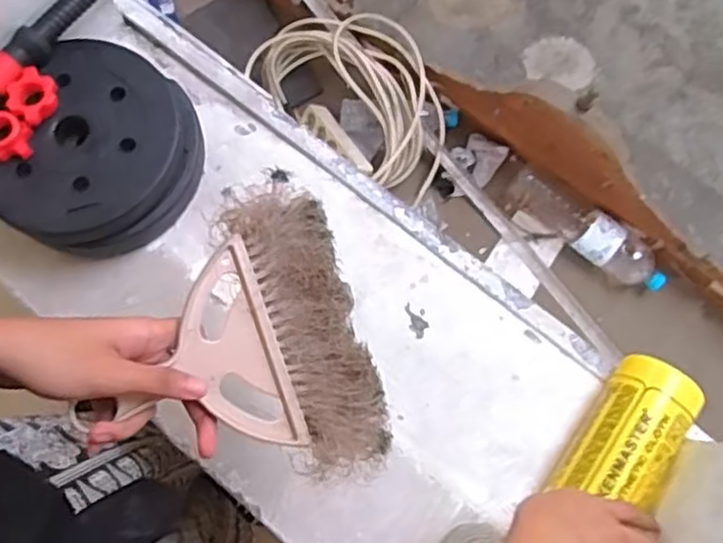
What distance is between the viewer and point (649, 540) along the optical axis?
1.693 ft

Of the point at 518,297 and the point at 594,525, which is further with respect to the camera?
the point at 518,297

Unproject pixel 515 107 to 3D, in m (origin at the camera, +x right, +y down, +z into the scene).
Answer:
(0.250, -0.270, 1.144)

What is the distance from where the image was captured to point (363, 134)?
131.7 centimetres

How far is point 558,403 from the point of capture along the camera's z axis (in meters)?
0.620

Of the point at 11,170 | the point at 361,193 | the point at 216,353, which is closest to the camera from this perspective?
the point at 216,353

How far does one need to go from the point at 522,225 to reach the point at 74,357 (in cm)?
102.7

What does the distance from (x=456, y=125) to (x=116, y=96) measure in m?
0.819

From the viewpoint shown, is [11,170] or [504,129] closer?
[11,170]

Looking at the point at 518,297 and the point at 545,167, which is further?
the point at 545,167

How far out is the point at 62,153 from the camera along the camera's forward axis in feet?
1.899

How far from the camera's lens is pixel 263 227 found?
0.421 m

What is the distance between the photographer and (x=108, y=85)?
59.9 centimetres

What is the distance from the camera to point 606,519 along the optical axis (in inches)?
19.76

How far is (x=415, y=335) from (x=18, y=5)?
1.433 feet

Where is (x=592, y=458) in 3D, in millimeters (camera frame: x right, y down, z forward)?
(175, 140, 564)

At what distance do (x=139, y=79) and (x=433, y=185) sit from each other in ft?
2.511

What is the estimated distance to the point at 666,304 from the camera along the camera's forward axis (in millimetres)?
1316

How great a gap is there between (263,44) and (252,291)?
37.90 inches

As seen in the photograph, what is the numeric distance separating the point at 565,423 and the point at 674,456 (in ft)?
0.276

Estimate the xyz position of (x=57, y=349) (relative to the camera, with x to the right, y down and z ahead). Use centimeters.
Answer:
(-15.7, 4.0, 36.1)

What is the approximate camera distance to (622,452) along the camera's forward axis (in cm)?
55.7

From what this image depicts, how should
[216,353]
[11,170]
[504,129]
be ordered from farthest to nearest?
1. [504,129]
2. [11,170]
3. [216,353]
